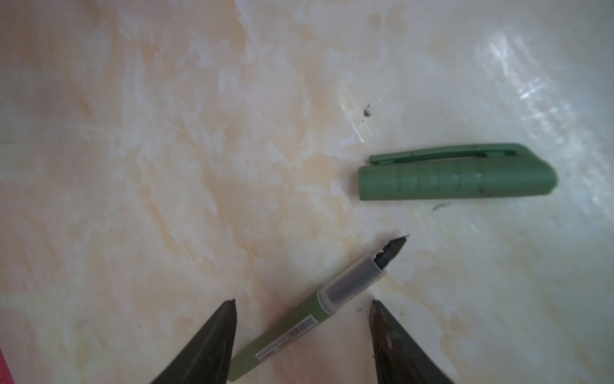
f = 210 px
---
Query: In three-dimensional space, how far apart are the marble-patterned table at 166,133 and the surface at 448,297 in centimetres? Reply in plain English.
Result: It comes to 16.5 centimeters.
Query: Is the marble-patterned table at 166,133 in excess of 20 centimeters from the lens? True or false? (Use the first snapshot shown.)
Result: false
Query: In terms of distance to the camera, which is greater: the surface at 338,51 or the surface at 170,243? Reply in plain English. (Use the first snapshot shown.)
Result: Looks like the surface at 170,243.
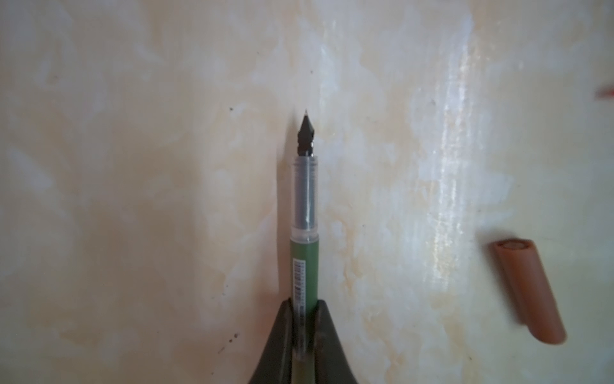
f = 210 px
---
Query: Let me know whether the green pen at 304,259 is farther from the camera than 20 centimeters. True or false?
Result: false
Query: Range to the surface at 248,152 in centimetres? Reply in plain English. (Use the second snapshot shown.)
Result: It's roughly 9.3 centimeters from the lens.
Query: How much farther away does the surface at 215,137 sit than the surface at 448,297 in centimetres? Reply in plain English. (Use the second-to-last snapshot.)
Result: About 3.2 centimeters.
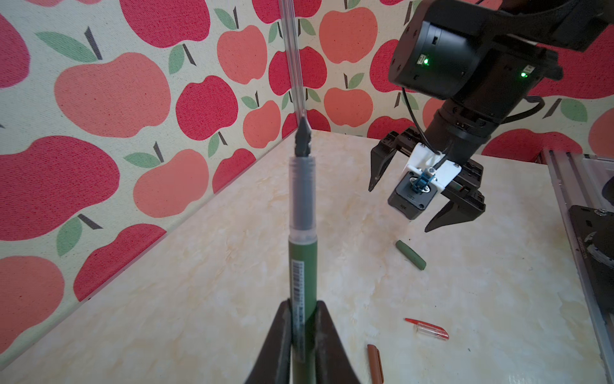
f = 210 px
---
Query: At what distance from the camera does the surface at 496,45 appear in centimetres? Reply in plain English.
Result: Depth: 18.6 centimeters.
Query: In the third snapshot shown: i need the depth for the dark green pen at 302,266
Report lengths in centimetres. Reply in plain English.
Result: It's roughly 8.5 centimeters from the lens.
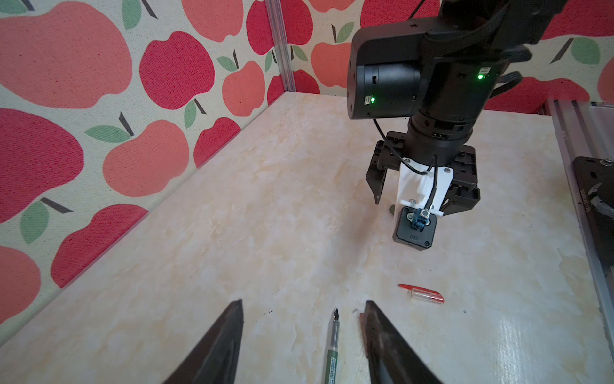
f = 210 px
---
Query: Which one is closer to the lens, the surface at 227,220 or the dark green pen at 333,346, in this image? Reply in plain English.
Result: Looks like the dark green pen at 333,346.
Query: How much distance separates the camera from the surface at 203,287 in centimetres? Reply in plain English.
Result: 34.1 centimeters, roughly.
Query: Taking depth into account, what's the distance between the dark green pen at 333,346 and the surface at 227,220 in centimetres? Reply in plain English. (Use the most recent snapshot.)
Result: Close to 27.5 centimeters.
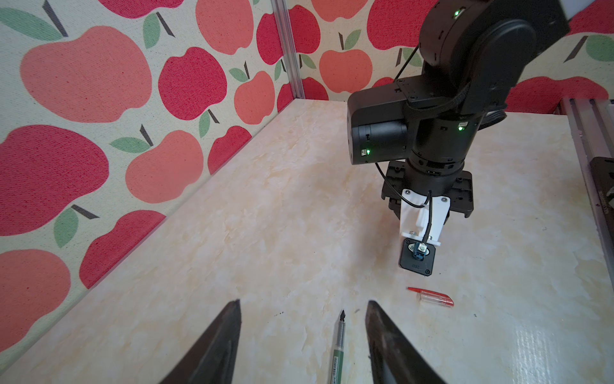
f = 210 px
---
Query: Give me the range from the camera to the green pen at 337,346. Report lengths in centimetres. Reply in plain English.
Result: I'd estimate 27.1 centimeters.
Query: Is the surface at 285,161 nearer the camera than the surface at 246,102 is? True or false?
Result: true
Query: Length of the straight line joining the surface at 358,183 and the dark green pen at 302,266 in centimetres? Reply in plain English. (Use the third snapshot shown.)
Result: Close to 48.8 centimeters.
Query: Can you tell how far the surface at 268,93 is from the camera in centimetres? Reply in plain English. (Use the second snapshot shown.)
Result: 8.9 centimeters, roughly.
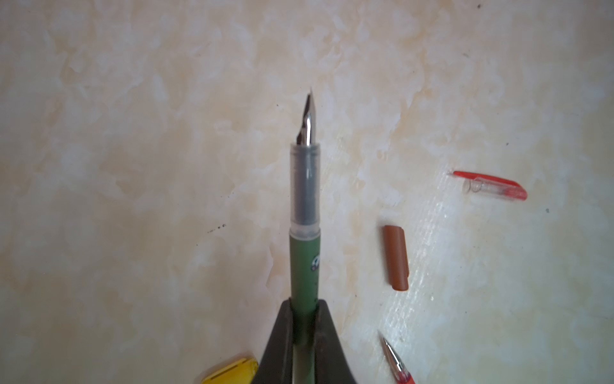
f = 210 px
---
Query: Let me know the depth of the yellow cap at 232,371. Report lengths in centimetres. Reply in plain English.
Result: That's 14.5 centimeters.
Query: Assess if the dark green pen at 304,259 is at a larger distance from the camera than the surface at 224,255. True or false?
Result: false
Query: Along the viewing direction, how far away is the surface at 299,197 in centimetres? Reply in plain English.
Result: The camera is 7.5 centimeters from the surface at 299,197.
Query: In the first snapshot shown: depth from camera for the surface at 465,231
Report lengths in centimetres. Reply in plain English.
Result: Depth: 8.3 centimeters.
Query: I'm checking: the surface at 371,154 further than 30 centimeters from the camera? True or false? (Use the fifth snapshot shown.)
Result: false
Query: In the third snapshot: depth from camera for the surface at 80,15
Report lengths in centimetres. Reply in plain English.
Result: The camera is 36.0 centimeters from the surface at 80,15.
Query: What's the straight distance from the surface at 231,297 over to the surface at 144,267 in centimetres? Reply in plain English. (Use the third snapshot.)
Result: It's about 22.0 centimeters.
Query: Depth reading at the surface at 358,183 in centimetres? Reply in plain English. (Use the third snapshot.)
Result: The surface at 358,183 sits about 55.0 centimeters away.
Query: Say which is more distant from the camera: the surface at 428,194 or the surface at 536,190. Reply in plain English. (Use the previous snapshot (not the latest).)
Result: Looks like the surface at 536,190.
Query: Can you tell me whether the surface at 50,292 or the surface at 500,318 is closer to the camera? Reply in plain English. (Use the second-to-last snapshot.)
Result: The closer one is the surface at 500,318.
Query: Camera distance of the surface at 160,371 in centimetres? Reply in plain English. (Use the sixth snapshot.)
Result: Its depth is about 15.1 centimeters.
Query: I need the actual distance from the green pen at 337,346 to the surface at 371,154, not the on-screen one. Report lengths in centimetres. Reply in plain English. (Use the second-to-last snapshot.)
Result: 22.6 centimeters
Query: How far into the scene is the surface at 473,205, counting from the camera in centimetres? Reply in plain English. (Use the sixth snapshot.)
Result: It's 16.4 centimeters away.
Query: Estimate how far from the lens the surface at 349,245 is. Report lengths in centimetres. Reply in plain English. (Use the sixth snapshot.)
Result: About 16.1 centimeters from the camera.
